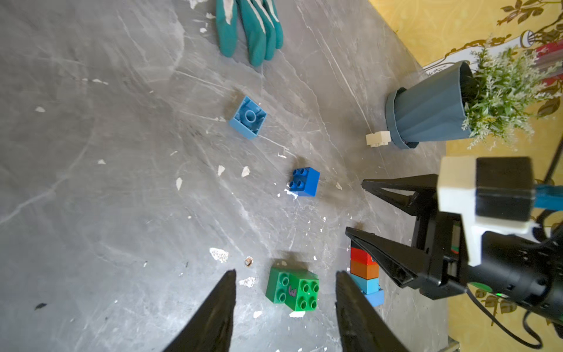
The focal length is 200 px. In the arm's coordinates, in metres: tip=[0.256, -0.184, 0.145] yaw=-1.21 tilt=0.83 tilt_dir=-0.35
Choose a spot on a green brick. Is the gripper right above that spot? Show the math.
Green brick: at (276, 291)
Spot straight below the gripper: (207, 237)
Offset right in the picture ~ 0.075 m
Offset up in the picture ~ -0.062 m
Picture right, in the arm's axes = (cos(yaw), sin(yaw)) = (cos(-1.21), sin(-1.21)) = (0.353, -0.936)
Picture up, in the arm's axes = (-sin(yaw), cos(yaw)) = (0.936, 0.353)
Move = offset right * picture right + offset up * picture up = 0.075 * (0.353, -0.936) + (-0.062) * (0.936, 0.353) = (-0.032, -0.092) m
Target = tip + move = (0.256, -0.184) + (-0.032, -0.092) = (0.224, -0.276) m
Distance to move = sqrt((-0.032)**2 + (-0.092)**2) = 0.097 m
Lined up (within 0.02 m)? 0.097 >= 0.02, so no
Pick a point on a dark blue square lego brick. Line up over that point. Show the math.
Dark blue square lego brick: at (303, 185)
Spot straight below the gripper: (207, 237)
Offset right in the picture ~ 0.108 m
Offset up in the picture ~ 0.052 m
Picture right, in the arm's axes = (cos(yaw), sin(yaw)) = (cos(-1.21), sin(-1.21)) = (0.353, -0.936)
Picture up, in the arm's axes = (-sin(yaw), cos(yaw)) = (0.936, 0.353)
Move = offset right * picture right + offset up * picture up = 0.108 * (0.353, -0.936) + 0.052 * (0.936, 0.353) = (0.087, -0.083) m
Target = tip + move = (0.256, -0.184) + (0.087, -0.083) = (0.343, -0.267) m
Distance to move = sqrt(0.087**2 + (-0.083)**2) = 0.120 m
Lined up before moving (within 0.02 m)? 0.120 >= 0.02, so no
